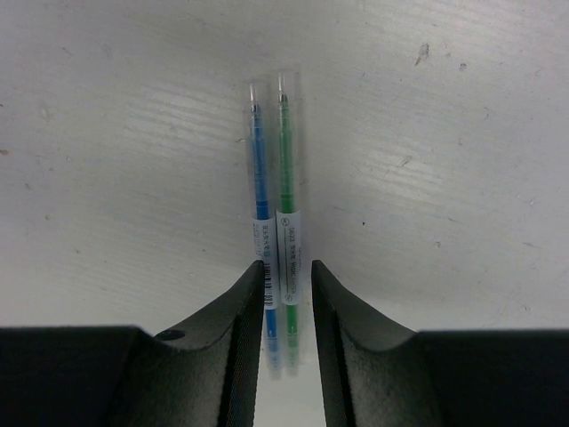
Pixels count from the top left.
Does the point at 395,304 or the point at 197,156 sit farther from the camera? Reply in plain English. From the camera's viewpoint, the farther of the point at 395,304 and the point at 197,156 is the point at 395,304.
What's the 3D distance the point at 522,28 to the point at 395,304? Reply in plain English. The 3D distance between the point at 522,28 and the point at 395,304 comes to 4.7 inches.
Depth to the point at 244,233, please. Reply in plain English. The camera sees the point at 244,233 at a depth of 6.1 inches.
